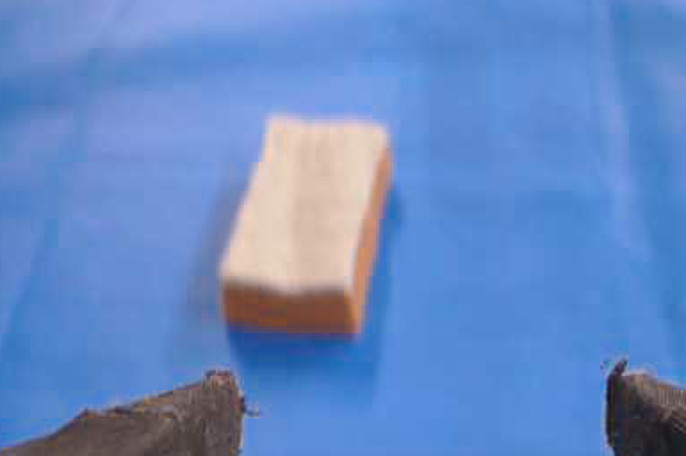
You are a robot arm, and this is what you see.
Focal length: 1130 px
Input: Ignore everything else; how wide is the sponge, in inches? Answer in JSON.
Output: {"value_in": 2.4}
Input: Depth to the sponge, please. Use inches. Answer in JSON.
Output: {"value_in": 17.7}
